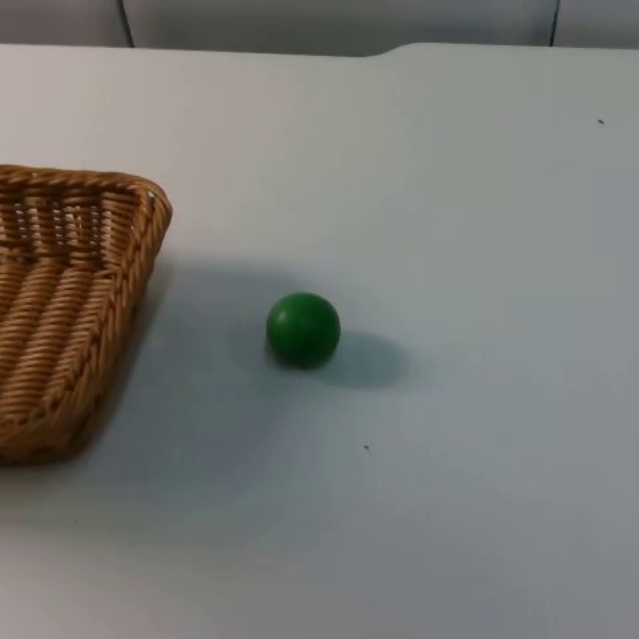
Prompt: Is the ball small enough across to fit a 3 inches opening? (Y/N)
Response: Y

